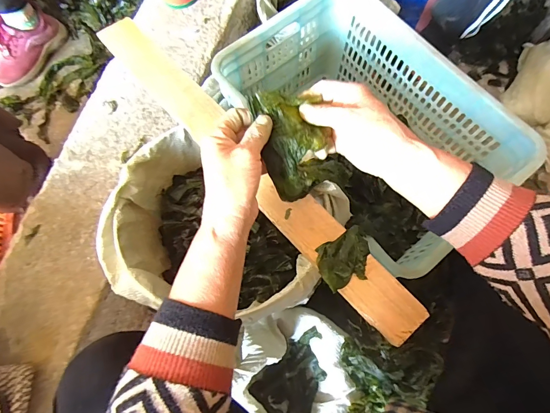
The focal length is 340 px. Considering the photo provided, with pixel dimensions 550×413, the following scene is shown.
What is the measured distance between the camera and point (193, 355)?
0.26 meters

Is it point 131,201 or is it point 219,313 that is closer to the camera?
point 219,313

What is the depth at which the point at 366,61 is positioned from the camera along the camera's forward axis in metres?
0.72

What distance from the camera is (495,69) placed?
2.845 feet

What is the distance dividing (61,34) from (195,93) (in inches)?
27.56

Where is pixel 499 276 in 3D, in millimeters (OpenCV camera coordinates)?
(196, 61, 294)

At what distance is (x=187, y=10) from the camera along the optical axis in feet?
2.33

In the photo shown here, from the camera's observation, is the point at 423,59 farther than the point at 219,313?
Yes

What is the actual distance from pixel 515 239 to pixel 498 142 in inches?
15.59

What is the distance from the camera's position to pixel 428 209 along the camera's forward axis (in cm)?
32.2

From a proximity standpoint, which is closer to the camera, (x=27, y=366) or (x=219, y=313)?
(x=219, y=313)

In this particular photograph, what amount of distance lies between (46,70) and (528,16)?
49.54 inches

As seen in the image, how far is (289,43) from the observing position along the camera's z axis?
69.5 cm

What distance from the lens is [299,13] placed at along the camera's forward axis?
64.0 centimetres

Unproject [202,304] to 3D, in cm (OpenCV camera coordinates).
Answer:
(-5.8, 7.8, 26.9)

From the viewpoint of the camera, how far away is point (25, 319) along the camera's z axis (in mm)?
534

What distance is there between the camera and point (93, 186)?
0.60m

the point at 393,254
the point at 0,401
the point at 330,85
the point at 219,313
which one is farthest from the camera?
the point at 393,254

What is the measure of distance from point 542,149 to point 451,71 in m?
0.19

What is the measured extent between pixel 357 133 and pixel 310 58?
20.73 inches

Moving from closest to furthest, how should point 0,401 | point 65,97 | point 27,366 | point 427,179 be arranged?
point 427,179, point 0,401, point 27,366, point 65,97

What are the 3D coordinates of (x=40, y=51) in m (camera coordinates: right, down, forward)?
(-0.609, -0.402, 0.873)

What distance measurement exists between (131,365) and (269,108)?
0.832ft
